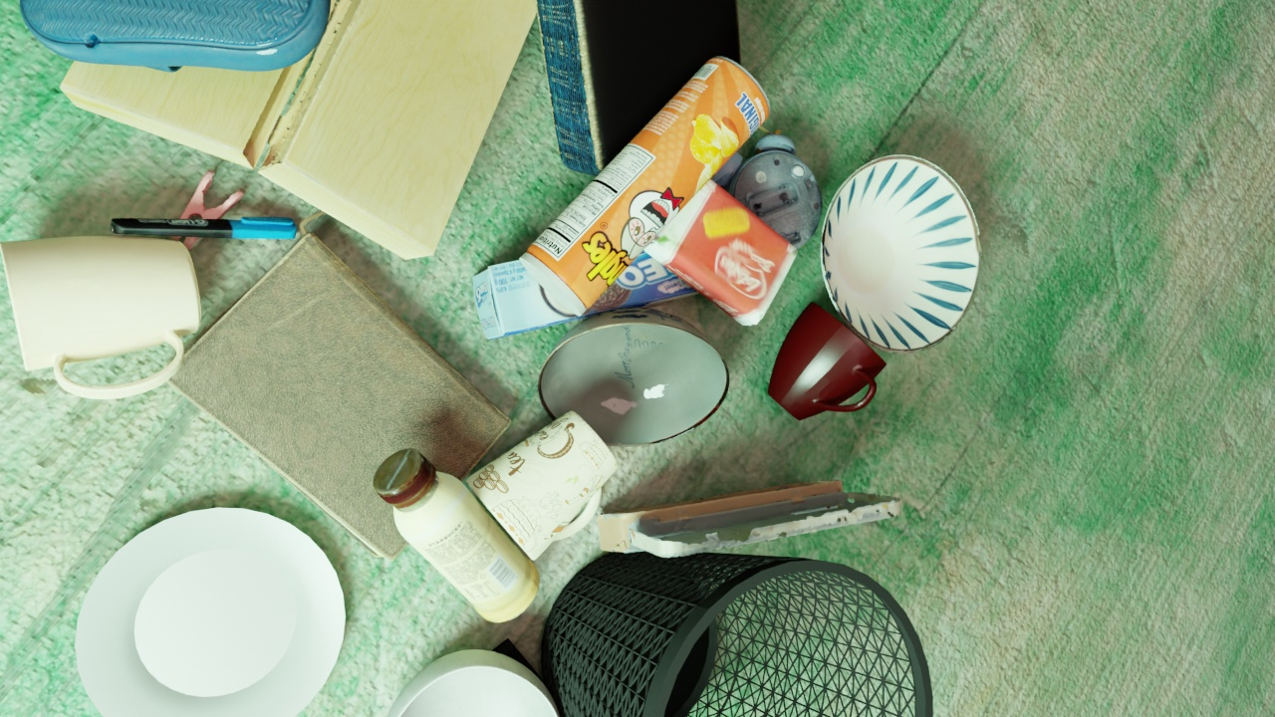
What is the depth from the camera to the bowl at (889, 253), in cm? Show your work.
Edges: (903, 155), (903, 352)
Real size parallel to the image plane ≈ 18.2 cm
Size in pixels = 352 - 155 = 197 px
Focal length ≈ 910 px
Depth = focal length × real size / size in pixels = 910 × 18.2 / 197 = 84.1 cm
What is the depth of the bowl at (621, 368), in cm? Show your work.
Edges: (539, 377), (728, 377)
Real size parallel to the image plane ≈ 15.3 cm
Size in pixels = 728 - 539 = 189 px
Depth = focal length × real size / size in pixels = 910 × 15.3 / 189 = 73.7 cm
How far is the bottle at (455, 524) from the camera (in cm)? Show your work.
Edges: (383, 461), (529, 606)
Real size parallel to the image plane ≈ 15.2 cm
Size in pixels = √((529 - 383)² + (606 - 461)²) = 206 px
Depth = focal length × real size / size in pixels = 910 × 15.2 / 206 = 67.1 cm
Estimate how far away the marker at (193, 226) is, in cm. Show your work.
Edges: (111, 228), (297, 228)
Real size parallel to the image plane ≈ 12.8 cm
Size in pixels = 297 - 111 = 186 px
Depth = focal length × real size / size in pixels = 910 × 12.8 / 186 = 62.6 cm
